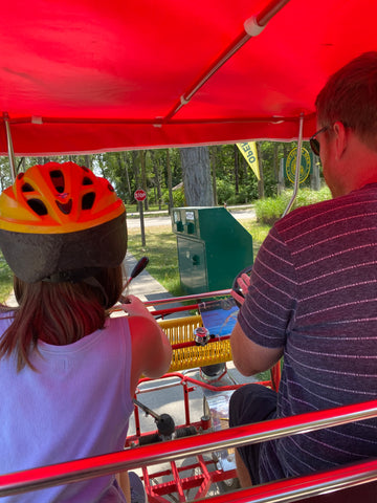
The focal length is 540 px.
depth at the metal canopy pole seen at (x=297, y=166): 224.7 cm
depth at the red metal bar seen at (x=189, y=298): 227.1 cm
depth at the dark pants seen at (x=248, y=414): 167.3 cm
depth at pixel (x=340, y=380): 139.6 cm
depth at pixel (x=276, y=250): 140.4 cm
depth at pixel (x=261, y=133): 231.6 cm
